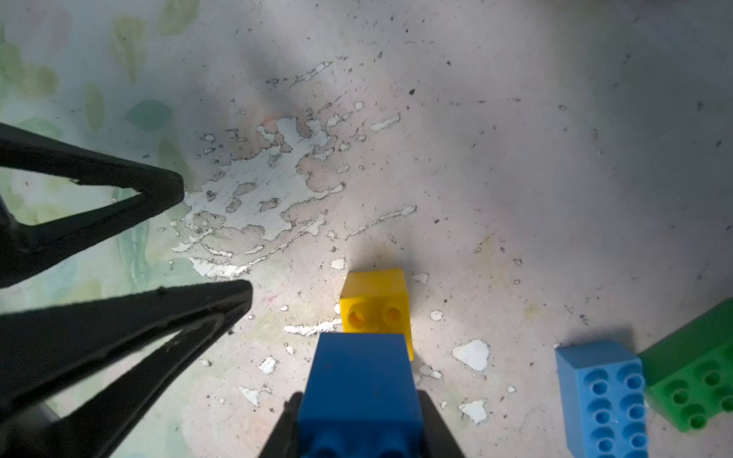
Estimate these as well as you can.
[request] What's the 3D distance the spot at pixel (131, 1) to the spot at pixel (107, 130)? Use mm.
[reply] That's roughly 65 mm.
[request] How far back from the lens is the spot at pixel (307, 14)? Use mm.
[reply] The depth is 154 mm.
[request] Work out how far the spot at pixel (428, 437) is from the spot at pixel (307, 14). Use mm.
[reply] Close to 178 mm.
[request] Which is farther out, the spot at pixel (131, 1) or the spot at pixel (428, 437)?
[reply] It would be the spot at pixel (131, 1).
